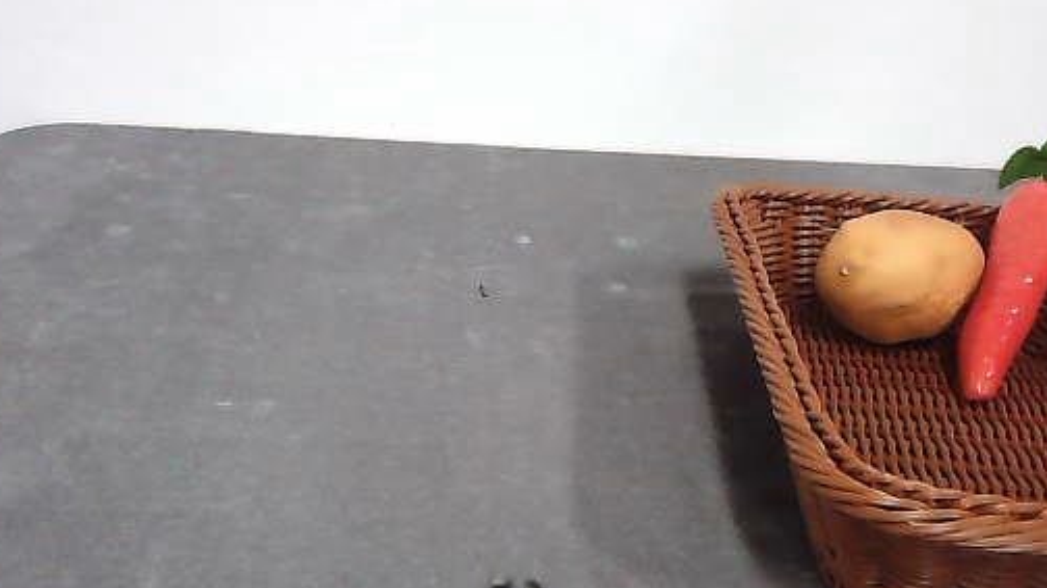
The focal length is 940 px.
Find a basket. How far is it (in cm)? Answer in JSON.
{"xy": [1010, 514], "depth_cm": 25.6}
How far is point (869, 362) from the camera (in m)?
0.450
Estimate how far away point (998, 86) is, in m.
0.754
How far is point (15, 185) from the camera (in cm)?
59.8
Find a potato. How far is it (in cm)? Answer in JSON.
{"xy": [900, 271], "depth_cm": 43.0}
